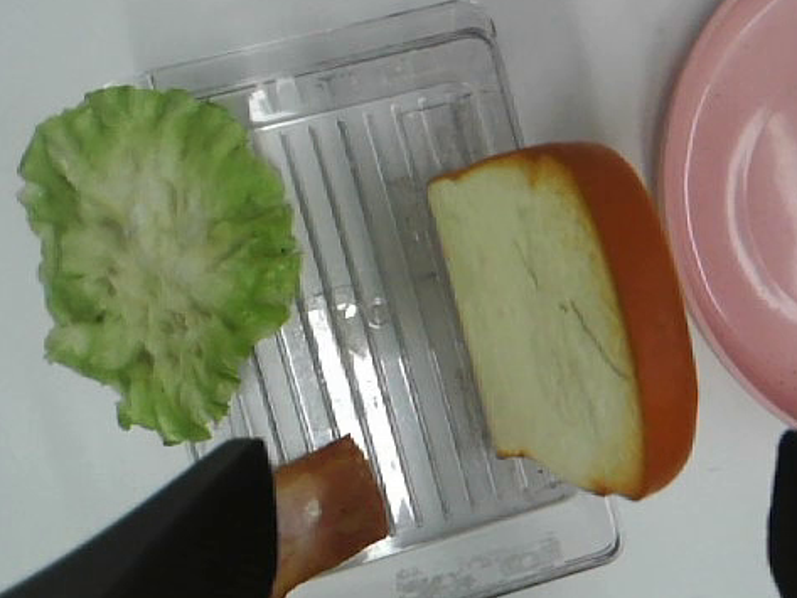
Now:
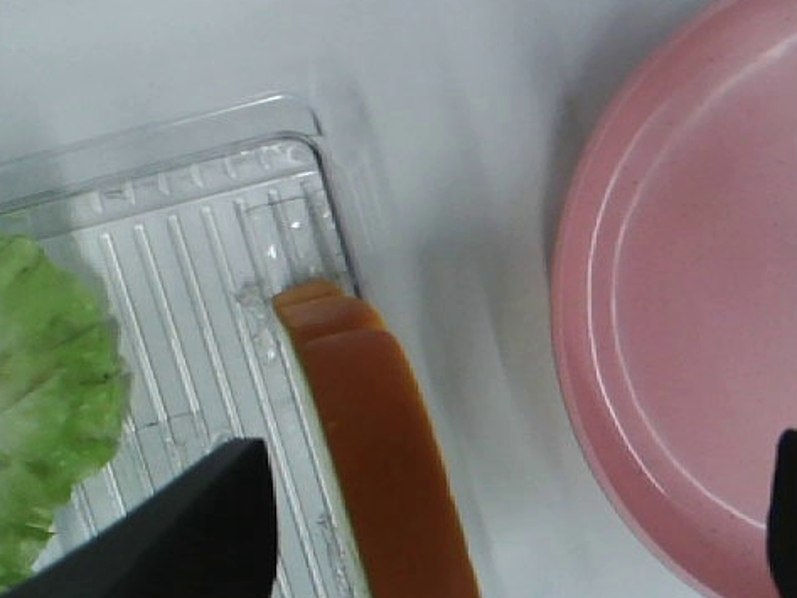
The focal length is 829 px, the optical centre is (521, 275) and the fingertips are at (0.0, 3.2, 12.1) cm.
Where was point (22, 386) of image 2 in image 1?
[225, 250]
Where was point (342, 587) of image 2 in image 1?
[474, 436]
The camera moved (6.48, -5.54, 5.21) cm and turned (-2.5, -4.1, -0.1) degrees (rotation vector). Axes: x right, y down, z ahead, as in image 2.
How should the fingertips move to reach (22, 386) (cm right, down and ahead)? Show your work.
Same point in image 1: (225, 250)
Lens distortion: small
Corrected for the turn = (225, 250) rotated by (2.5, 4.1, 0.1) degrees = (290, 214)
Disparity in x = 290 - 22 = 268 px
Pixels from centre = 290 - 521 = -231 px
Depth = (focal length × move right - pixels from centre × move ahead) / disparity = (829 × 6.48 - (-231) × 5.21) / 268 = (5371.92 - (-1203.51)) / 268 = 6575.43 / 268 = 24.5 cm
Right of the camera ≈ -14.5 cm
Down from the camera ≈ 3.2 cm
Offset = (right, down, depth) - fingertips = (-14.5, 3.2, 24.5) - (0.0, 3.2, 12.1) = (-14.5, 0.0, 12.4) cm
Between the fingers? no
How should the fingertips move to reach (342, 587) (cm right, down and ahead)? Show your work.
Same point in image 1: (474, 436)
Lens distortion: small
Corrected for the turn = (474, 436) rotated by (2.5, 4.1, 0.1) degrees = (533, 398)
Disparity in x = 533 - 342 = 191 px
Pixels from centre = 533 - 521 = 12 px
Depth = (focal length × move right - pixels from centre × move ahead) / disparity = (829 × 6.48 - 12 × 5.21) / 191 = (5371.92 - 62.52) / 191 = 5309.4 / 191 = 27.8 cm
Right of the camera = (x - centre x) × depth / focal length = (342 - 521) × 27.8 / 829 = -6.0 cm
Down from the camera = (y - centre y) × depth / focal length = (587 - 275) × 27.8 / 829 = 10.5 cm
Offset = (right, down, depth) - fingertips = (-6.0, 10.5, 27.8) - (0.0, 3.2, 12.1) = (-6.0, 7.3, 15.7) cm
Between the fingers? no
